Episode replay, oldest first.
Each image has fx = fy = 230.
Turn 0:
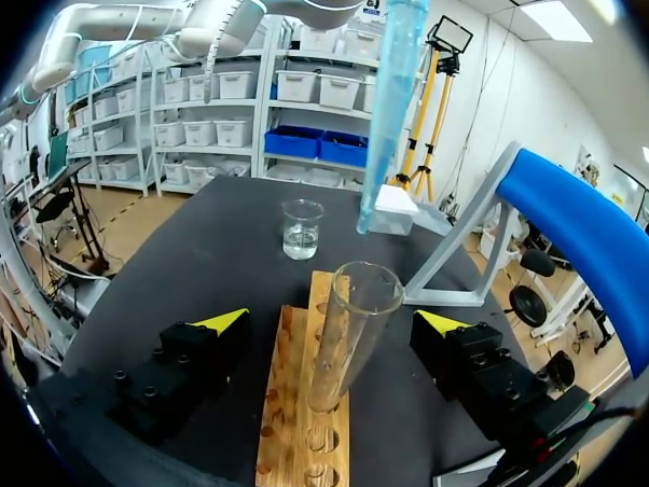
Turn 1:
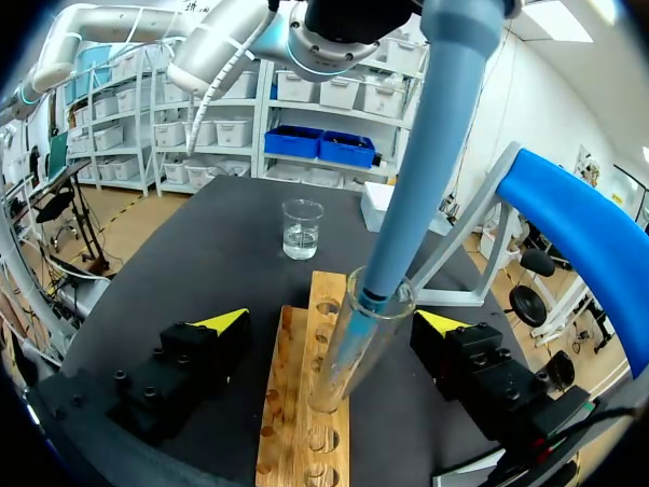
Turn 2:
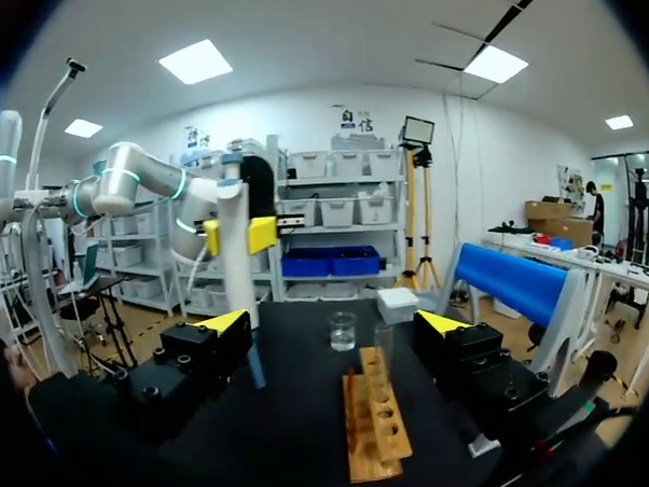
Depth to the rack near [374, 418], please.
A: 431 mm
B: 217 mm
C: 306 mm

B

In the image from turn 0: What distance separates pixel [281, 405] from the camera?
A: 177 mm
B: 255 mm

A

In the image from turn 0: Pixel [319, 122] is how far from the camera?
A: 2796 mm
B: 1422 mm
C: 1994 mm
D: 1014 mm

C

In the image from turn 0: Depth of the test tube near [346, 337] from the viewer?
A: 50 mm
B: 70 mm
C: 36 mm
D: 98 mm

B

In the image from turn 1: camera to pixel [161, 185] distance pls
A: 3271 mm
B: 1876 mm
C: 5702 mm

B

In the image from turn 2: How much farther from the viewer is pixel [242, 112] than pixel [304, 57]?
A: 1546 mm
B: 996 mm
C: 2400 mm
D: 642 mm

D

